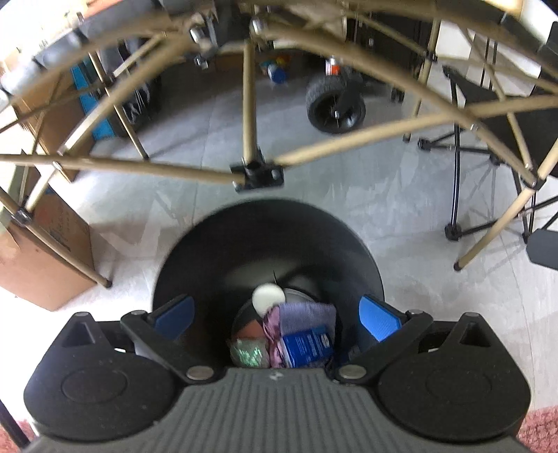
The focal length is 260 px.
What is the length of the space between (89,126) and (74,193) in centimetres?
77.2

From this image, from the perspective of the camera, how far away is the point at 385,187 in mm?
619

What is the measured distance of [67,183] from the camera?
74.1 cm

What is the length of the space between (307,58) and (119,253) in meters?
1.025

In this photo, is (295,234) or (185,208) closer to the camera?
(295,234)

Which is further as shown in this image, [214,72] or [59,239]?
[214,72]

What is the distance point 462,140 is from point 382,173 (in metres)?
0.412

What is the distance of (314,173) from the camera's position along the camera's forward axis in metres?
0.655

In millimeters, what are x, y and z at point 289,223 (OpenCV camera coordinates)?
(13, -11, 306)

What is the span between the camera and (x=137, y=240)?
0.592m

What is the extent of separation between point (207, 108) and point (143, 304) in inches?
27.77

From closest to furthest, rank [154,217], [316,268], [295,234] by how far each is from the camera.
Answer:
[295,234]
[316,268]
[154,217]

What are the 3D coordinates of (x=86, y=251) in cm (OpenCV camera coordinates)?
(-50.8, 4.9, 55.4)

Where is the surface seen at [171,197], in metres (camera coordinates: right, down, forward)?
(-0.284, -0.094, 0.652)

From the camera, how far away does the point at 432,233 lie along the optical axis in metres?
0.545

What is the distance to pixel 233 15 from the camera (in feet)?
0.358

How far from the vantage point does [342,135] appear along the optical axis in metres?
0.721

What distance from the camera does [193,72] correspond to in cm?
105.9

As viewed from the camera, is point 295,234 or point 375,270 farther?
point 295,234

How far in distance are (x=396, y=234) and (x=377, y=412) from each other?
1.859 feet

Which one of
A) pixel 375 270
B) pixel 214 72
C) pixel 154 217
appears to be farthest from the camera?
pixel 214 72

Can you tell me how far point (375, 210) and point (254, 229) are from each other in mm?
379

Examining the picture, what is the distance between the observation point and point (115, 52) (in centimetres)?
45.9
